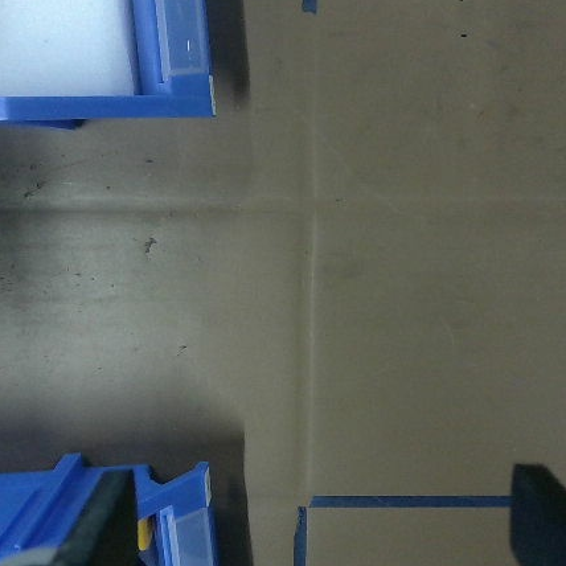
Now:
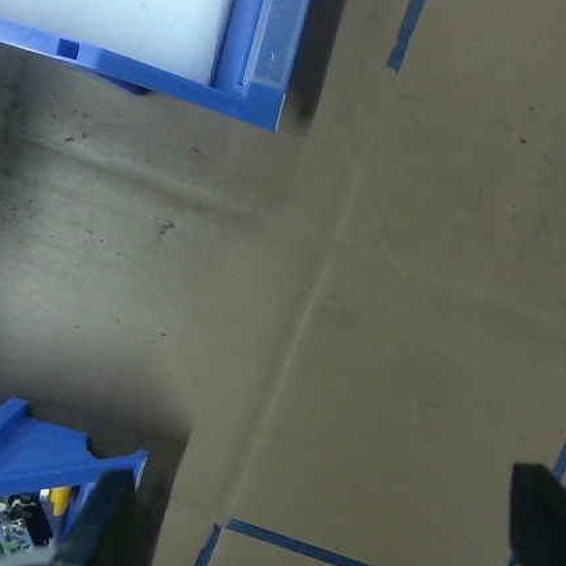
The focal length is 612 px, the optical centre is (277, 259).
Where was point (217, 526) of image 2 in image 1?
[302, 509]
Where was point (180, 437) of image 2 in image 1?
[236, 437]
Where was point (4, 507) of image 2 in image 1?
hidden
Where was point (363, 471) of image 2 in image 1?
[421, 410]
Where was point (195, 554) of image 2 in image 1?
[290, 542]
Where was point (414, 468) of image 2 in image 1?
[470, 390]
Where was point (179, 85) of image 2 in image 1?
[98, 104]
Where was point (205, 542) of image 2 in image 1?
[296, 527]
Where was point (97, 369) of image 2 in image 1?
[134, 401]
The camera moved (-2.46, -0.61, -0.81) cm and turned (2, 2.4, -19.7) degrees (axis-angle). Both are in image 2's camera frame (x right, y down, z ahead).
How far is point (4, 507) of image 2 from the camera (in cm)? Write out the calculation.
In image 1: hidden, so can't triangulate
Depth ≈ 45.7 cm
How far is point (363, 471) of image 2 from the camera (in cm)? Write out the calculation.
In image 1: (421, 410)
Lens distortion: small
With the camera's turn undone = (421, 410) rotated by (-2, -2.4, 19.7) degrees = (333, 467)
Shift in x = 333 - 363 = -30 px
Pixels from centre = 333 - 277 = 56 px
Depth = (focal length · move right - pixels from centre · move ahead) / shift = (612 · (-2.46) - 56 · (-0.81)) / (-30) = (-1505.52 - (-45.36)) / (-30) = -1460.16 / (-30) = 48.7 cm
